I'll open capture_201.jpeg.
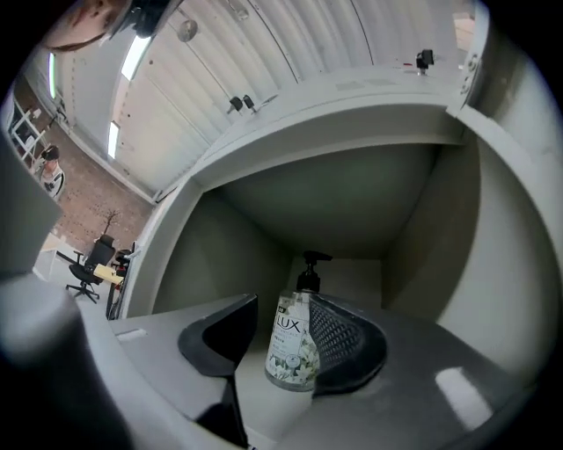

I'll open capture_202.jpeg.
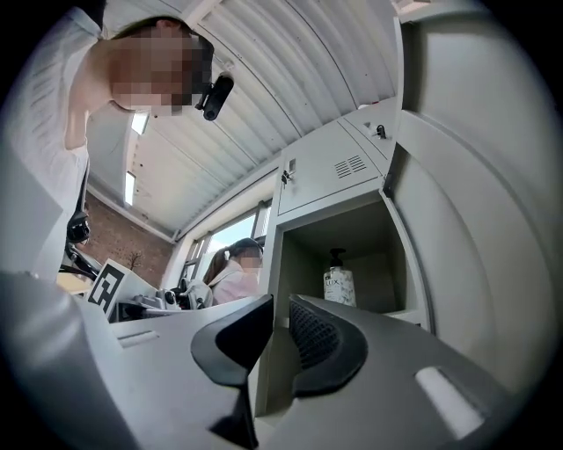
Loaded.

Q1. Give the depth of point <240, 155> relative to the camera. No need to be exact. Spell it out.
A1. one hundred forty-seven centimetres

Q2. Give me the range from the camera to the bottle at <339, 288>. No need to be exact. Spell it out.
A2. twenty-seven centimetres

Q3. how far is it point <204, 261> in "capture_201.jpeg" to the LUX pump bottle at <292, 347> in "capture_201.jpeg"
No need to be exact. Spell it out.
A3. fifteen centimetres

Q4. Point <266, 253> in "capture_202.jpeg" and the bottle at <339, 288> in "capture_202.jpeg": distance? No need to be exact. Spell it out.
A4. eighteen centimetres

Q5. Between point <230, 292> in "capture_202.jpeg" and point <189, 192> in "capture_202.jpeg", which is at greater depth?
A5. point <189, 192> in "capture_202.jpeg"

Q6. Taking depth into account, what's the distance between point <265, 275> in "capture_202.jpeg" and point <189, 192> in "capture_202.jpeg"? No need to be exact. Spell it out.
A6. two hundred forty-six centimetres

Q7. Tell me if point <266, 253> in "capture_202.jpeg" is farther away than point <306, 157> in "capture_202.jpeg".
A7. no

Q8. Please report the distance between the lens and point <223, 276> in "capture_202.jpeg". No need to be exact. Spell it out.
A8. fifty-five centimetres

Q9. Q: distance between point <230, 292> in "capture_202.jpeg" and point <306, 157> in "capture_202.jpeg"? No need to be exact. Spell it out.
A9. fifty-nine centimetres

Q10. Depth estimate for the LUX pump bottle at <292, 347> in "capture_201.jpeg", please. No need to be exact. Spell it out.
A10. eleven centimetres

